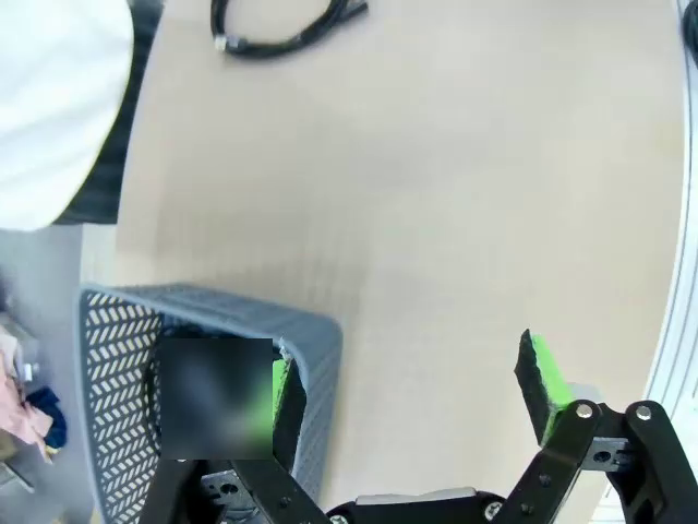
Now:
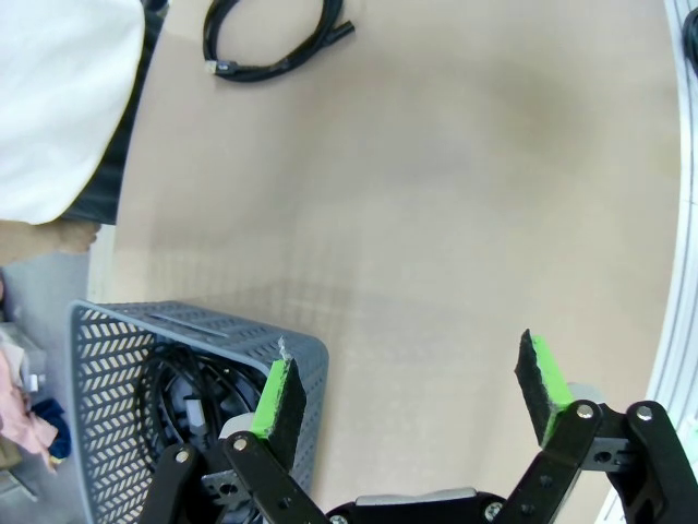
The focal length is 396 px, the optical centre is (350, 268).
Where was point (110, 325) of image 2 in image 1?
[118, 309]
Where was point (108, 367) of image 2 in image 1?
[116, 352]
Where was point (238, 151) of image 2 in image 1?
[248, 129]
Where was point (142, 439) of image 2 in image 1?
[150, 425]
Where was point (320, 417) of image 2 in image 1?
[334, 397]
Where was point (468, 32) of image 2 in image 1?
[481, 14]
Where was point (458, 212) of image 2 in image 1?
[473, 191]
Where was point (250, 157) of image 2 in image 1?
[260, 135]
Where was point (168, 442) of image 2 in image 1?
[177, 427]
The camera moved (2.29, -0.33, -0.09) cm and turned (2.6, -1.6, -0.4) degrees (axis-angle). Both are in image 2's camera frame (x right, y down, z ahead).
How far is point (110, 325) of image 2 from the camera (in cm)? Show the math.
Same point in image 1: (118, 309)
Lens distortion: too large to triangulate
Depth by eye ≈ 33.7 cm
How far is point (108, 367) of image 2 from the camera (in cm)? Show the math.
Same point in image 1: (116, 352)
Lens distortion: too large to triangulate
Depth by eye ≈ 33.8 cm
